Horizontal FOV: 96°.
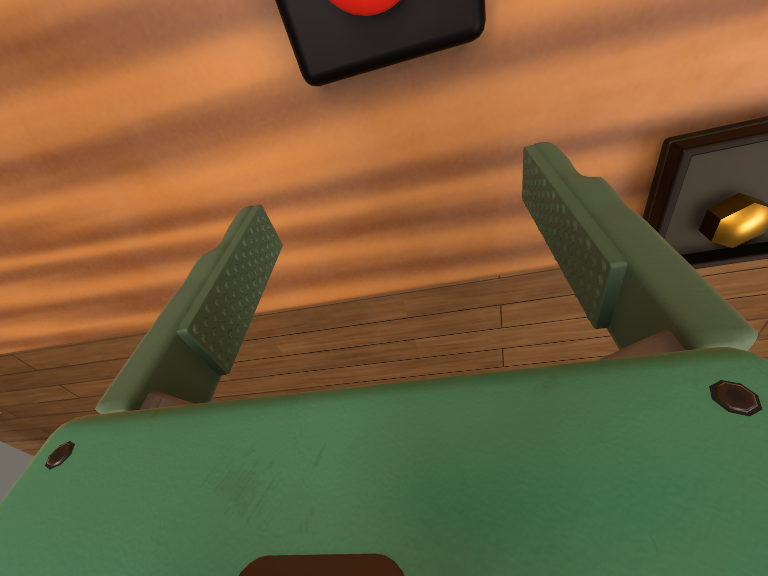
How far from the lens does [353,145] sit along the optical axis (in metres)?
0.228

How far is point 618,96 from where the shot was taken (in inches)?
7.96

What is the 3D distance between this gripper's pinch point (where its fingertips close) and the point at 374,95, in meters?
0.104

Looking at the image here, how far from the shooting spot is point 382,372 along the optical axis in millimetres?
1688

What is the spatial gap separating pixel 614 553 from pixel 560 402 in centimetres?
1.5

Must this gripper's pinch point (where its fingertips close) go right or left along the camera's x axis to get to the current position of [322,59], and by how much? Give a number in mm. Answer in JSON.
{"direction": "left", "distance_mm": 34}

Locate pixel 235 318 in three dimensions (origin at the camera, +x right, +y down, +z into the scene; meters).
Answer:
(-0.049, 0.010, 0.114)

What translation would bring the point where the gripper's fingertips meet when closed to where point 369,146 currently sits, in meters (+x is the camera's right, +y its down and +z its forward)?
(-0.012, -0.058, 0.086)

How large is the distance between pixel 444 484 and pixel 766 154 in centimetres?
30.7

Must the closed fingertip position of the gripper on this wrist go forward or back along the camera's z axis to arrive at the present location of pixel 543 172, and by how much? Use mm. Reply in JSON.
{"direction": "back", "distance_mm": 33}

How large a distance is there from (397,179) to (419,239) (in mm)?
54

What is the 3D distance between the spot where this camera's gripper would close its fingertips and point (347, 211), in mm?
125

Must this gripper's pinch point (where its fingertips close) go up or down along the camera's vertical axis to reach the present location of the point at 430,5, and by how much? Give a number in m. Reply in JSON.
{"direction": "up", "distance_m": 0.098}

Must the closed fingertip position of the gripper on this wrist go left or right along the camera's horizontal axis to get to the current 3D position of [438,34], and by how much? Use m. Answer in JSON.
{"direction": "right", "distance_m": 0.025}

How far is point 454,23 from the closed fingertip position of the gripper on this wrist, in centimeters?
10.2

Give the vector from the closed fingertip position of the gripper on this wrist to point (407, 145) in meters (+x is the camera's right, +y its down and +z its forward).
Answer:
(0.013, -0.058, 0.085)

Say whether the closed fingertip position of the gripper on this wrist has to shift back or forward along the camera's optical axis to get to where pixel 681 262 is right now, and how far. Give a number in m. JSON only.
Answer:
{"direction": "back", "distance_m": 0.072}

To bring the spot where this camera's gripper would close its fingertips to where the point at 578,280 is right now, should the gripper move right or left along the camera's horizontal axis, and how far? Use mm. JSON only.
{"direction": "right", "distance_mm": 50}

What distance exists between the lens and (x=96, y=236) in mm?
288

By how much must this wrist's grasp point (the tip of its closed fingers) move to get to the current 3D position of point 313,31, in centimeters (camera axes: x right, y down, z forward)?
(-3.7, -9.2, 3.0)
